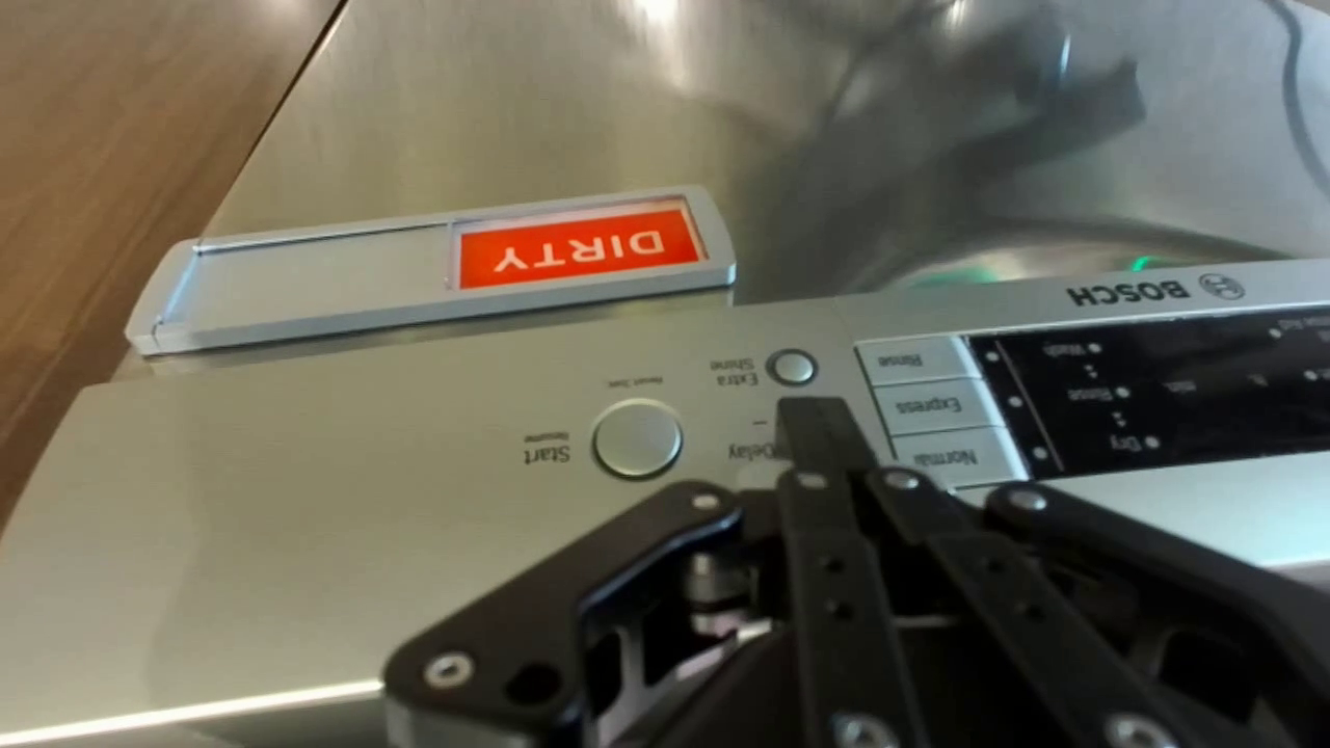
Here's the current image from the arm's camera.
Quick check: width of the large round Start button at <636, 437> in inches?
About 0.9 inches

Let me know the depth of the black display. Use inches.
About 7.6 inches

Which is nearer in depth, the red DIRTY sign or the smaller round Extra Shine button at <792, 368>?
The smaller round Extra Shine button

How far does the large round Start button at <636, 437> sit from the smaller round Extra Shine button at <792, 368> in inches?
About 1.8 inches

